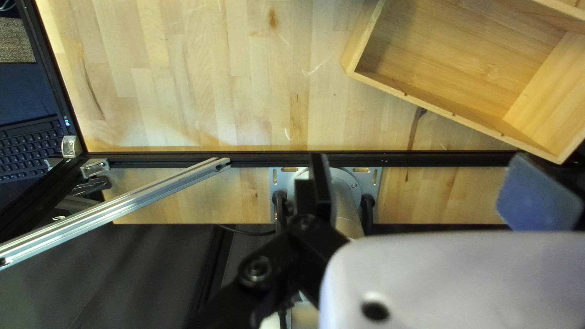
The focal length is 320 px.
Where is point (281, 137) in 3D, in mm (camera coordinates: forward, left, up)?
(506, 8, 34)

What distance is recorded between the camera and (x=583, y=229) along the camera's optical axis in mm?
109

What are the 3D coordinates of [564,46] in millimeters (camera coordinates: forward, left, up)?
(415, -362, 147)

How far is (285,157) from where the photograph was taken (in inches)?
19.99

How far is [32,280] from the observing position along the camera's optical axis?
35.37 inches

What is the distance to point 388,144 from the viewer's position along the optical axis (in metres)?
0.512

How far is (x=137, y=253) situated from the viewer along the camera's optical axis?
1.004 meters

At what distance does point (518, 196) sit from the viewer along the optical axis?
14.4 cm

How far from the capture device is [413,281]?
0.077 m

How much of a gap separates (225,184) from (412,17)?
0.377 metres

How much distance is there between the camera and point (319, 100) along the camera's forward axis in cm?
47.5

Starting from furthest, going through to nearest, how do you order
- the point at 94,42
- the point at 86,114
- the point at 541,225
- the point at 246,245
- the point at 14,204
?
the point at 246,245
the point at 86,114
the point at 94,42
the point at 14,204
the point at 541,225

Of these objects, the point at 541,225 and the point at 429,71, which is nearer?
the point at 541,225

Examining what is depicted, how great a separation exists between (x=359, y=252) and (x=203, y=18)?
413 millimetres

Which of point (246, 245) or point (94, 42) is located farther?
point (246, 245)

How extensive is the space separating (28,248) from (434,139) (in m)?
0.547

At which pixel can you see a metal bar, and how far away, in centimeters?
(122, 204), 41.2 centimeters

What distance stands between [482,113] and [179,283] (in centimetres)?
87.4
